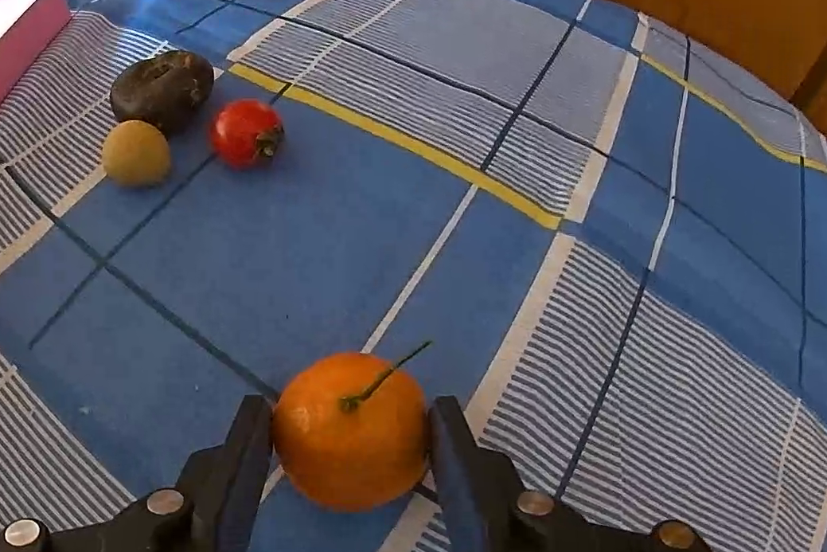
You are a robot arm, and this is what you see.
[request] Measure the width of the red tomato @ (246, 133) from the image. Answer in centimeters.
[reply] Somewhere near 2.7 cm.
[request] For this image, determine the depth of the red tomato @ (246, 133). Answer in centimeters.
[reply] The depth is 17.1 cm.
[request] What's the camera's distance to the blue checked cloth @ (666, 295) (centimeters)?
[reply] I'd say 15.9 cm.
